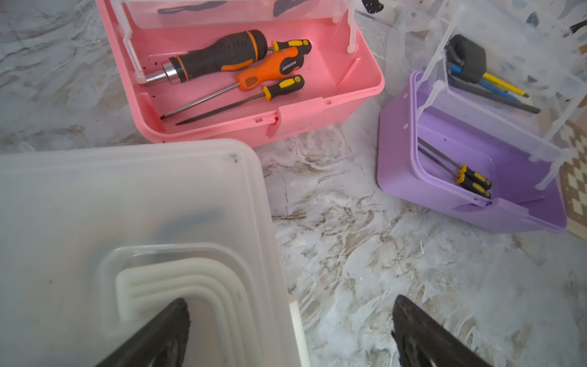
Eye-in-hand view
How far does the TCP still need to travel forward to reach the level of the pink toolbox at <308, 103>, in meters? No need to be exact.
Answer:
Approx. 0.14 meters.
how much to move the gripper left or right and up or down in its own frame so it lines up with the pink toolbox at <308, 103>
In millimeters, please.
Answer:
Move 17 millimeters to the right and 70 millimeters up.
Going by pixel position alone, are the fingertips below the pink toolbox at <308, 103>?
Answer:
Yes.
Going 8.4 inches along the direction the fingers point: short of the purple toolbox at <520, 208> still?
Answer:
No
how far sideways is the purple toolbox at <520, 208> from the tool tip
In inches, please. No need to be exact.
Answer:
11 inches to the right, more or less.
